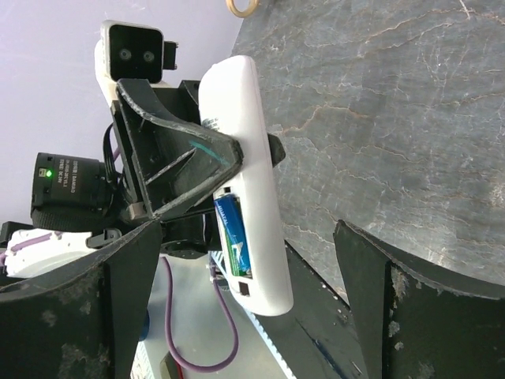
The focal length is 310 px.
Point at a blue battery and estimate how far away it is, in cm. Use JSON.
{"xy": [226, 208], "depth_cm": 16.5}
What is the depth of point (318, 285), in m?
0.357
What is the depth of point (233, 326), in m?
0.438
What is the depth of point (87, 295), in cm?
8.3
